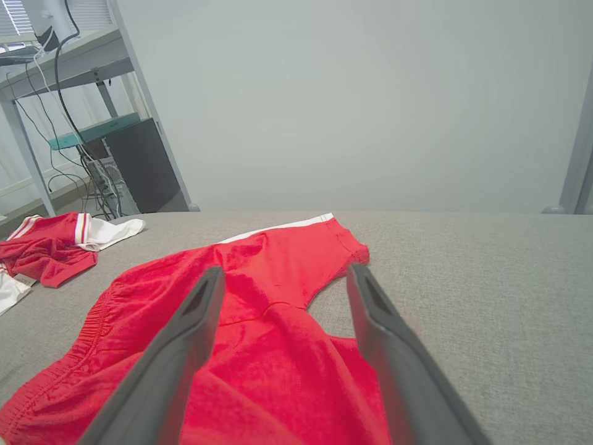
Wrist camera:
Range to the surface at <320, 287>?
11.2in from the camera.

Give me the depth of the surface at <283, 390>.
The camera is 7.9in from the surface at <283, 390>.

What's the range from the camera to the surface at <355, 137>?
The camera is 27.1in from the surface at <355, 137>.

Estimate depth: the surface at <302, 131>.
Approximately 28.7in.

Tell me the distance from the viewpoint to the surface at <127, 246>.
The camera is 18.6in from the surface at <127, 246>.

